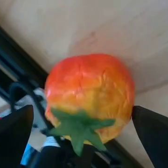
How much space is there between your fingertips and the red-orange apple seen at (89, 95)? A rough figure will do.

2 cm

